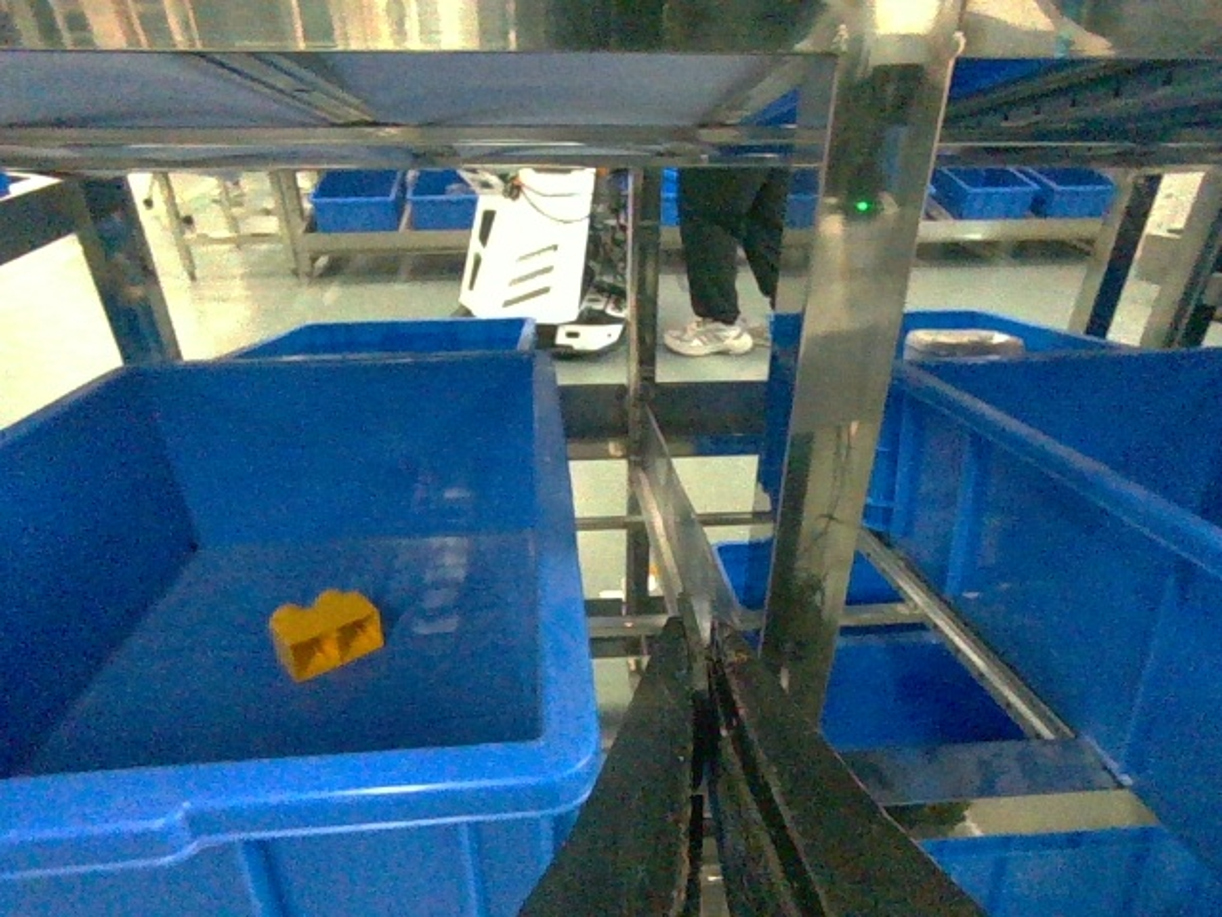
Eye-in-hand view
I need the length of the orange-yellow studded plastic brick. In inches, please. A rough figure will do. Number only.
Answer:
3
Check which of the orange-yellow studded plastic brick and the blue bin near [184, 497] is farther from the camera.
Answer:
blue bin
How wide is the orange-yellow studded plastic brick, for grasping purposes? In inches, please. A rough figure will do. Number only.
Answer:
2
